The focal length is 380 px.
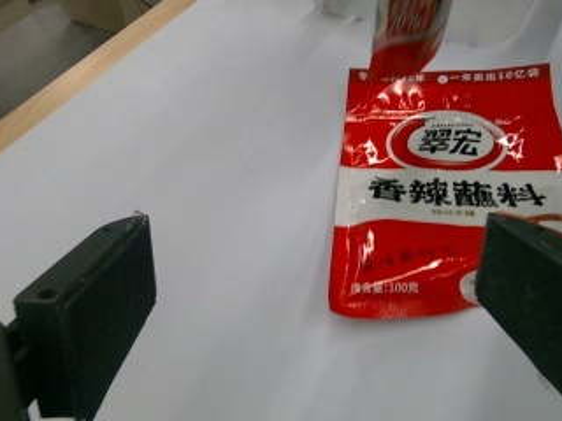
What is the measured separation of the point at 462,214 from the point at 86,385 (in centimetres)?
23.5

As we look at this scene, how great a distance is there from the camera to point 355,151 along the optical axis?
0.30 metres

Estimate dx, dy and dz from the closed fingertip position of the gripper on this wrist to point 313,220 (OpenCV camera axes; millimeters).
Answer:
(15, -1, 158)

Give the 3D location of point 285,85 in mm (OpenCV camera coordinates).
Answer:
(4, -120, 365)

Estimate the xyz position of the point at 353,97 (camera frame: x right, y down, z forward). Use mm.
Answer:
(62, -97, 328)

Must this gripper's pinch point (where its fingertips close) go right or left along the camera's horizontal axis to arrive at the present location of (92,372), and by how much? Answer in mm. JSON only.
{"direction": "left", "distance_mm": 41}

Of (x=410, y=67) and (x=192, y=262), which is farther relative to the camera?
(x=192, y=262)

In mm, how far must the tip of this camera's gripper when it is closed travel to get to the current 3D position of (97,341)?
63

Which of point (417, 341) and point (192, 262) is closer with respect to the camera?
point (417, 341)

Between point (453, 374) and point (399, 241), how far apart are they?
0.253ft

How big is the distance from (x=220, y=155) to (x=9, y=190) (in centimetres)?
19.4

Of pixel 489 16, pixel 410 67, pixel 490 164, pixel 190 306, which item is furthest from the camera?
pixel 489 16

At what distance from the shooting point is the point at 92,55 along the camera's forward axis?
1.604 feet

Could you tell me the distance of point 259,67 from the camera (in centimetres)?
38.7

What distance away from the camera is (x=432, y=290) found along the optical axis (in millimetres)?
214

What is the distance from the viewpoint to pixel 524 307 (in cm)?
8.3

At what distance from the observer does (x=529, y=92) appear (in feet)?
0.99

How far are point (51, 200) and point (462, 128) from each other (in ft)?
1.12

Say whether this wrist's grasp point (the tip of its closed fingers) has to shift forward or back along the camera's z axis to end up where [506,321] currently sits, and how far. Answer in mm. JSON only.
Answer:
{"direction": "back", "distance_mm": 25}

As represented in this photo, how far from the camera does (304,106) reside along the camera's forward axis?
34.4 centimetres

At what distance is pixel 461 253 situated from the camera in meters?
0.22

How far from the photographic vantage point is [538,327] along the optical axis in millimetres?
79

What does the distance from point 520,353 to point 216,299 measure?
17.7 centimetres

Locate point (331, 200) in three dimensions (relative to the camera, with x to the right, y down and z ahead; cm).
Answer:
(3.6, -0.7, 28.0)

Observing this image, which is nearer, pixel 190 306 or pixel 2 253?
pixel 190 306

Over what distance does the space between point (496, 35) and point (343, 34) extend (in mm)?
143

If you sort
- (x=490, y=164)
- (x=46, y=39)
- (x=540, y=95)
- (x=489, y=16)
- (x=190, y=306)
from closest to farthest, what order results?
(x=190, y=306)
(x=490, y=164)
(x=540, y=95)
(x=489, y=16)
(x=46, y=39)
